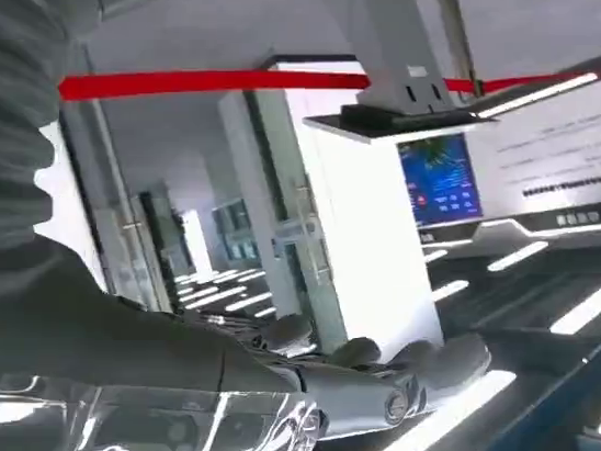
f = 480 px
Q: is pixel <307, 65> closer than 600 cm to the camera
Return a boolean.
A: True
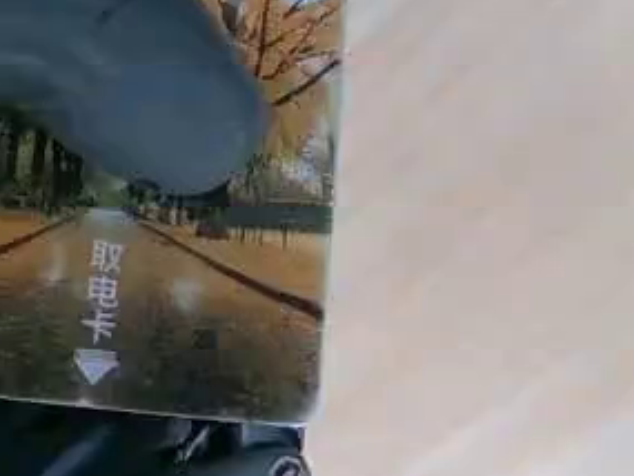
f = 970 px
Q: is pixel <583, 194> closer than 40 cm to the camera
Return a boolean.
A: True
